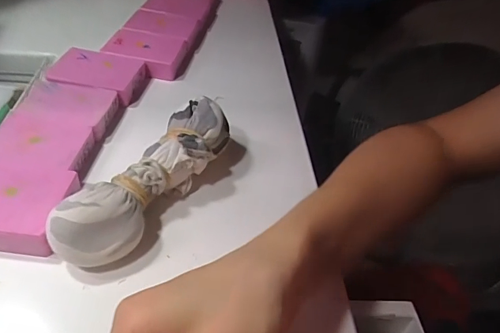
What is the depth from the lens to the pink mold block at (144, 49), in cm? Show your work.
Edges: (101, 47), (182, 63)
Actual size across the view ≈ 8.8 cm
Apparent size = √((182 - 101)² + (63 - 47)²) = 83 px
Focal length ≈ 400 px
Distance = focal length · actual size / apparent size = 400 · 8.8 / 83 = 42.4 cm
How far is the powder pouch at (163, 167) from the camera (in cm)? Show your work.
Edges: (57, 255), (228, 122)
Actual size across the view ≈ 15.1 cm
Apparent size = √((228 - 57)² + (255 - 122)²) = 217 px
Distance = focal length · actual size / apparent size = 400 · 15.1 / 217 = 27.8 cm
